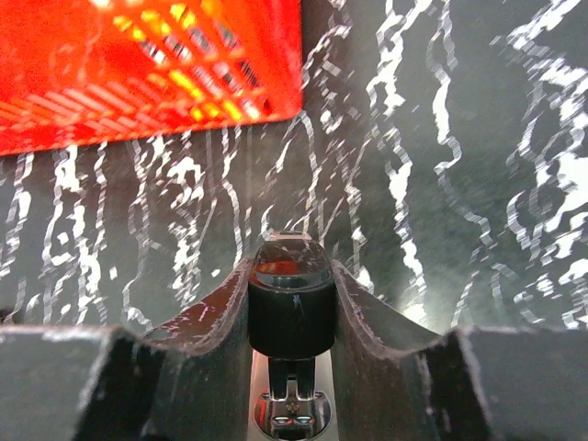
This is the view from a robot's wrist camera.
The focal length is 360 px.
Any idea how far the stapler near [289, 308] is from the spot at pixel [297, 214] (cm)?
19.4
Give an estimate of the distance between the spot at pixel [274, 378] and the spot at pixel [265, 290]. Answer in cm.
3.1
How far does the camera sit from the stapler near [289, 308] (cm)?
10.8
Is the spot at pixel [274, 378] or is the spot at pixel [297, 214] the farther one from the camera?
spot at pixel [297, 214]
